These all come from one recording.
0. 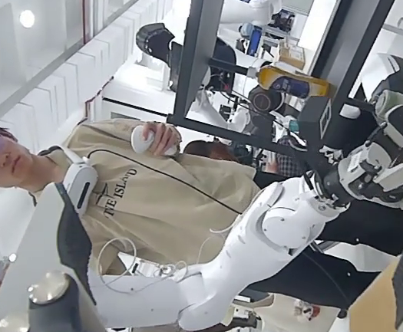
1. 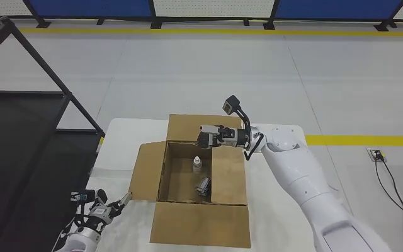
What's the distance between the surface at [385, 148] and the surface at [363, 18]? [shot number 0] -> ~0.307 meters
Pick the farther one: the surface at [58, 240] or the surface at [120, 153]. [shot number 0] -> the surface at [120, 153]
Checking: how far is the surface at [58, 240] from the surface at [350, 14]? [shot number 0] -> ~0.802 meters
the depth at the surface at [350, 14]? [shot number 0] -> ~0.738 meters
